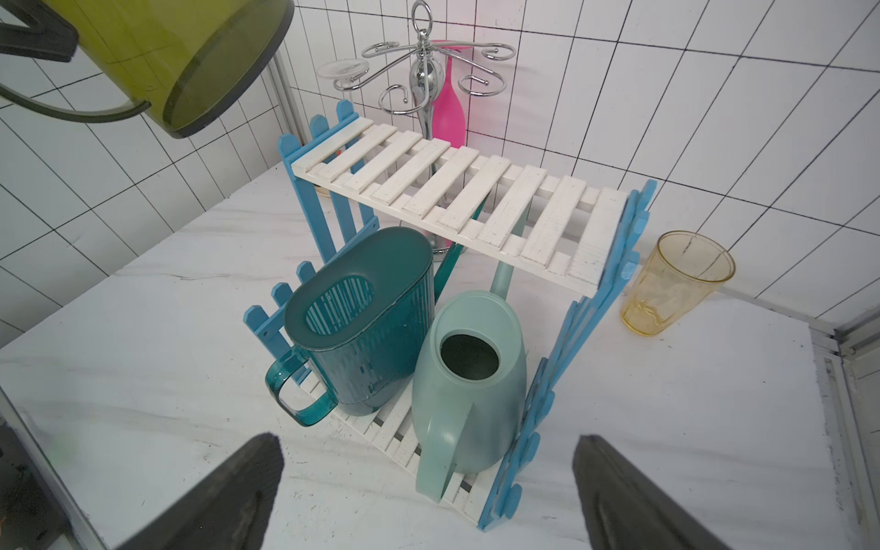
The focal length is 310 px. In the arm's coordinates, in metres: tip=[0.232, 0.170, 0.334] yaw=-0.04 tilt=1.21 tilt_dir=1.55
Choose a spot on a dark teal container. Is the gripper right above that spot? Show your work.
Dark teal container: at (349, 340)
Where the gripper would land: (439, 544)
Error right in the picture ≈ -0.076 m
Error up in the picture ≈ 0.114 m
Picture right, in the arm's axes = (cos(yaw), sin(yaw)) = (cos(-0.04), sin(-0.04)) = (0.999, -0.040)
Picture up, in the arm's axes = (-sin(yaw), cos(yaw)) = (0.040, 0.999)
Move = error right × picture right + error up × picture up = -0.076 × (0.999, -0.040) + 0.114 × (0.040, 0.999) = (-0.071, 0.117) m
New position = tip + move = (0.232, 0.170) + (-0.071, 0.117) = (0.161, 0.287) m
Length of the move = √((-0.071)² + 0.117²) = 0.137 m
Lined up (within 0.02 m)? 0.137 ≥ 0.02, so no
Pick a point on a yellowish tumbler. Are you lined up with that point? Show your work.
Yellowish tumbler: at (683, 283)
Where the gripper would land: (439, 544)
Error right in the picture ≈ 0.302 m
Error up in the picture ≈ 0.227 m
Picture right, in the arm's axes = (cos(yaw), sin(yaw)) = (cos(-0.04), sin(-0.04)) = (0.999, -0.040)
Picture up, in the arm's axes = (-sin(yaw), cos(yaw)) = (0.040, 0.999)
Move = error right × picture right + error up × picture up = 0.302 × (0.999, -0.040) + 0.227 × (0.040, 0.999) = (0.311, 0.215) m
New position = tip + move = (0.232, 0.170) + (0.311, 0.215) = (0.543, 0.385) m
Length of the move = √(0.311² + 0.215²) = 0.378 m
Lined up (within 0.02 m)? 0.378 ≥ 0.02, so no
